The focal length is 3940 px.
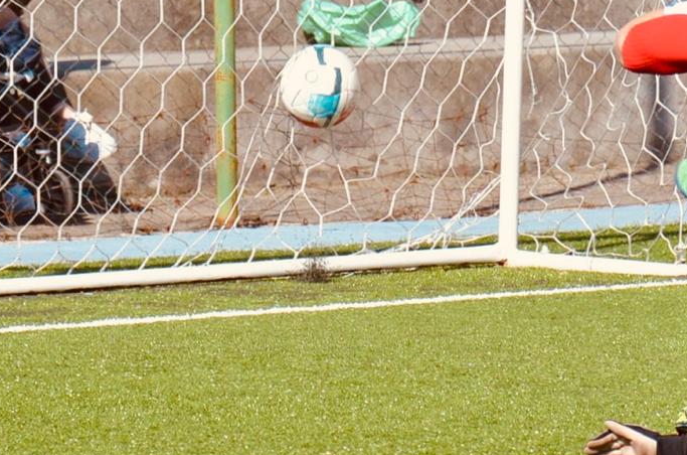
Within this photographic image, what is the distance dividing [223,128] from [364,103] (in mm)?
2204

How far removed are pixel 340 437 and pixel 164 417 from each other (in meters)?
0.75

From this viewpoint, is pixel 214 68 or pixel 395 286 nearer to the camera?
pixel 395 286

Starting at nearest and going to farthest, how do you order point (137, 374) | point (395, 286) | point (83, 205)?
1. point (137, 374)
2. point (395, 286)
3. point (83, 205)

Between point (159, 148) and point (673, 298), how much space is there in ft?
17.0

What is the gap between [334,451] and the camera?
8969 mm

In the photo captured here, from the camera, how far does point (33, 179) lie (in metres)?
16.7

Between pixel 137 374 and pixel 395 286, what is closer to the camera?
pixel 137 374

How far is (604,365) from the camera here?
11.0m

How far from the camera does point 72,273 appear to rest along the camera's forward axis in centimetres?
1472

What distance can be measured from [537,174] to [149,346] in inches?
269

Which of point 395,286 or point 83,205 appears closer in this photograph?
point 395,286

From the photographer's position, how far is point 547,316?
503 inches

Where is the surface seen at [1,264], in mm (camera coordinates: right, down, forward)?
(-1310, 140, 15152)

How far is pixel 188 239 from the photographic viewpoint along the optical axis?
16.1 metres

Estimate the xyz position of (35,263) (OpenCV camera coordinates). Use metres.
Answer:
(-1.19, 0.14, 15.23)

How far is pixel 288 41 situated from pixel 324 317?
6952 millimetres

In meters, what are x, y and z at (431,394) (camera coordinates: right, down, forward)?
(0.23, 0.43, 10.24)

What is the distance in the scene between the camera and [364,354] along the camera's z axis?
1147 centimetres

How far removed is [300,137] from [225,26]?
6.59 ft

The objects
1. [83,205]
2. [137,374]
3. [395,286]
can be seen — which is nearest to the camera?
[137,374]

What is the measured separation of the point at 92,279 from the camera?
14294 millimetres

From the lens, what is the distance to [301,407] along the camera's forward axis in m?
10.0
